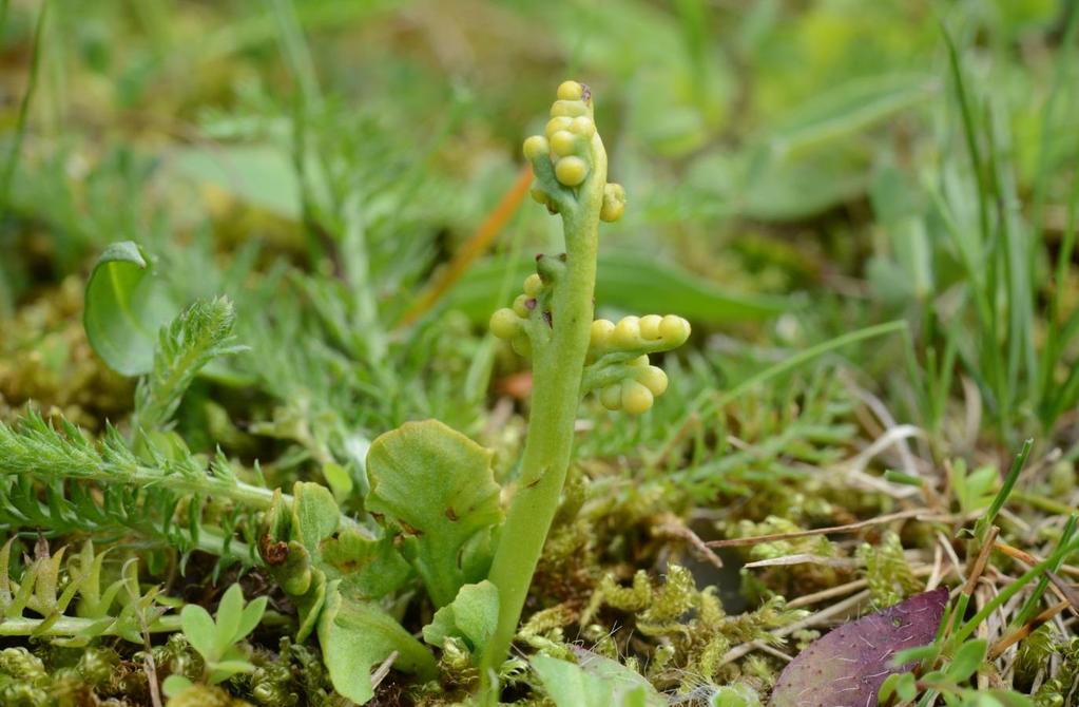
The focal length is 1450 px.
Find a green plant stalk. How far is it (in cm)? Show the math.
Location: (552, 412)
Endpoints: (486, 674), (599, 139)
Size in the image = sqrt((599 - 486)**2 + (674 - 139)**2) = 547 px
Physical size ~ 2.6 cm
Distance from the camera = focal length * physical size / size in the image = 1450 * 2.6 / 547 = 6.9 cm
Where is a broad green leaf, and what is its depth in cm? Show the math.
Location: (624, 291)
Endpoints: (460, 282), (790, 301)
Size in the image = sqrt((790 - 460)**2 + (301 - 282)**2) = 331 px
Physical size ~ 2.4 cm
Distance from the camera = focal length * physical size / size in the image = 1450 * 2.4 / 331 = 10.5 cm
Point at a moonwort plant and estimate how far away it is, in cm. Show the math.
Location: (567, 344)
Endpoints: (485, 676), (590, 90)
Size in the image = sqrt((590 - 485)**2 + (676 - 90)**2) = 595 px
Physical size ~ 2.8 cm
Distance from the camera = focal length * physical size / size in the image = 1450 * 2.8 / 595 = 6.8 cm
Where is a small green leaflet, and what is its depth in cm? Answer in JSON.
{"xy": [126, 309], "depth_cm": 8.2}
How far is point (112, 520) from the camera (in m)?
0.07
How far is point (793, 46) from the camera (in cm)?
13.8
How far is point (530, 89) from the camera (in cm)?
14.2
